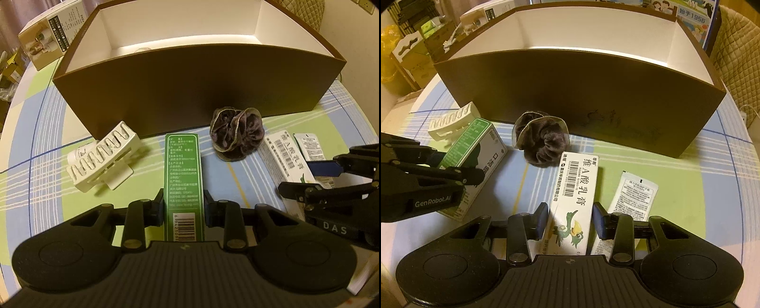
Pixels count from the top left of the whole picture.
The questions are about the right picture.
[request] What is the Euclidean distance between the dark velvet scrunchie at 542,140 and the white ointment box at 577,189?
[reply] Close to 6.9 cm.
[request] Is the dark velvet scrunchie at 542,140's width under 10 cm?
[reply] Yes
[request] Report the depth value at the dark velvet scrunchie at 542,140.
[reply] It's about 18.4 cm away.
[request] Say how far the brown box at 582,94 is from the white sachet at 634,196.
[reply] The distance is about 11.7 cm.
